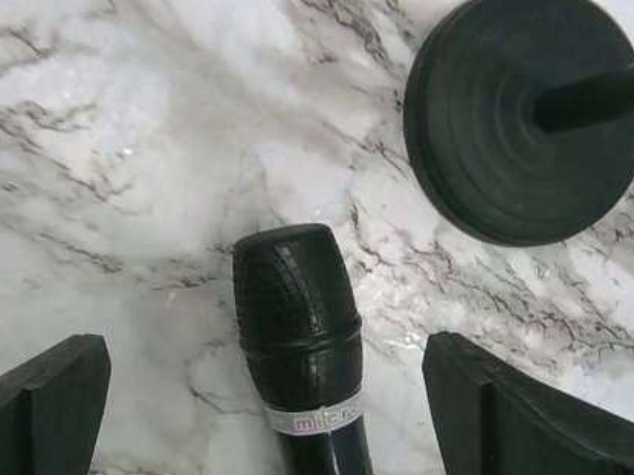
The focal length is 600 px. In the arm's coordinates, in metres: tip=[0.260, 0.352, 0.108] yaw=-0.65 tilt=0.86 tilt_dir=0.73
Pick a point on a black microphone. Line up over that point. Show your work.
Black microphone: at (294, 295)
Spot straight below the gripper: (231, 317)
Offset right in the picture ≈ 0.019 m
Offset up in the picture ≈ 0.008 m
Picture right, in the arm's axes = (cos(yaw), sin(yaw)) = (cos(-0.65), sin(-0.65)) = (0.796, -0.605)
Picture up, in the arm's axes = (-sin(yaw), cos(yaw)) = (0.605, 0.796)
Move = offset right × picture right + offset up × picture up = 0.019 × (0.796, -0.605) + 0.008 × (0.605, 0.796) = (0.020, -0.005) m
Target = tip + move = (0.260, 0.352) + (0.020, -0.005) = (0.280, 0.347) m
Length of the move = √(0.020² + (-0.005)²) = 0.021 m
Lined up already (within 0.02 m)? 0.021 ≥ 0.02, so no
